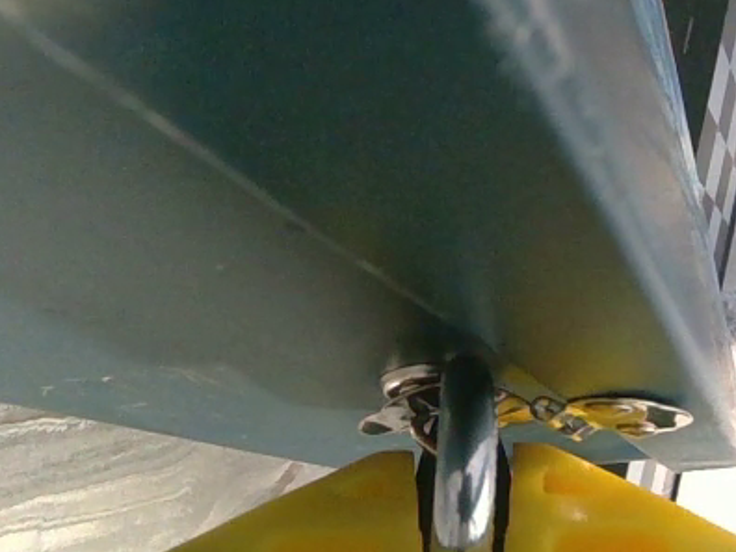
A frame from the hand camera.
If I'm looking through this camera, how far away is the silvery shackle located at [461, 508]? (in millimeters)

67 millimeters

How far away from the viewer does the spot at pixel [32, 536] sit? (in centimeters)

15.3 centimeters

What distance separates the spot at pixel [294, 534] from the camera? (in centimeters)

7.5 centimeters

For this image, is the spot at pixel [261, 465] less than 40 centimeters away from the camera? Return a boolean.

true

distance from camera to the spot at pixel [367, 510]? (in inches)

3.1 inches

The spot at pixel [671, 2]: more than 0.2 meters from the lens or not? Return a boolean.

true

